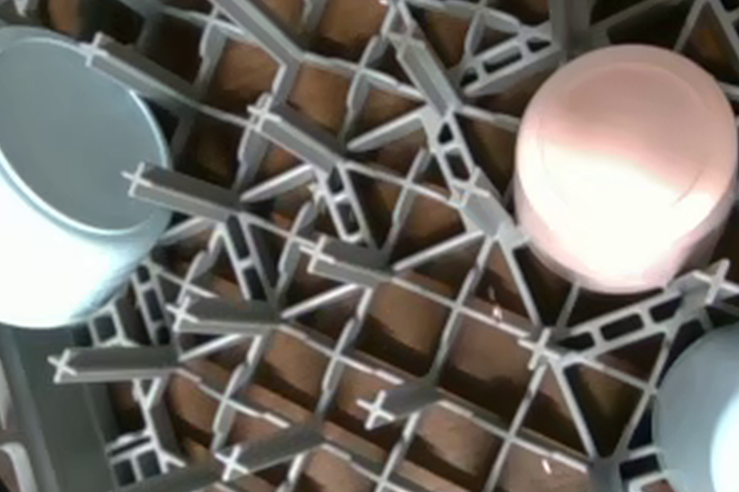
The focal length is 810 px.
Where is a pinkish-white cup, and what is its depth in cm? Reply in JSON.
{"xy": [627, 126], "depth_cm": 21.8}
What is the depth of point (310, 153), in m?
0.32
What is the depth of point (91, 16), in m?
0.40
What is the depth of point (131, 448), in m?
0.37
